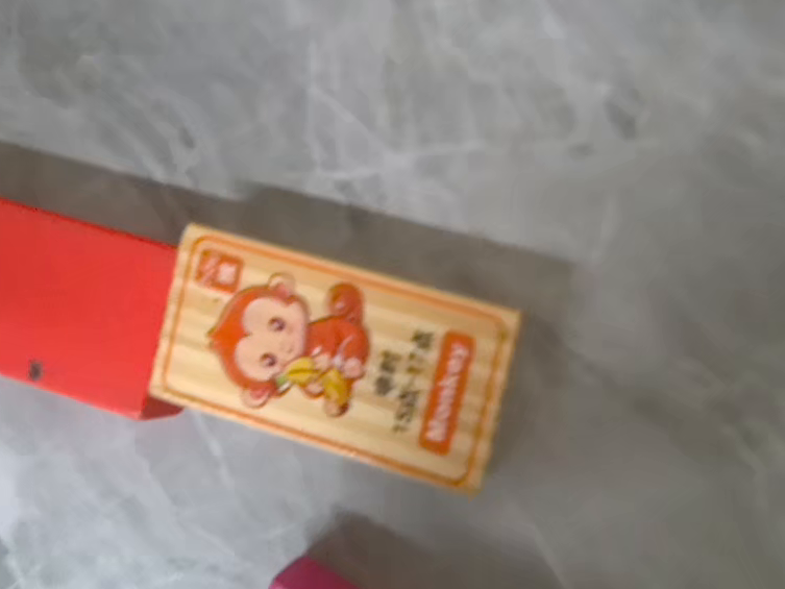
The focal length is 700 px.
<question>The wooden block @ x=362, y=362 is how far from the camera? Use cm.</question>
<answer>The depth is 11.6 centimeters.</answer>
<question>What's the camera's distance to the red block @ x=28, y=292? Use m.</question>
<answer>It's about 0.127 meters away.</answer>
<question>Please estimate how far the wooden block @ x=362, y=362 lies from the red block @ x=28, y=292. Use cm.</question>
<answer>That's roughly 6.3 centimeters.</answer>
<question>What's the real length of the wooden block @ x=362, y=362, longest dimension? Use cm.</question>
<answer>5.9 centimeters or so.</answer>
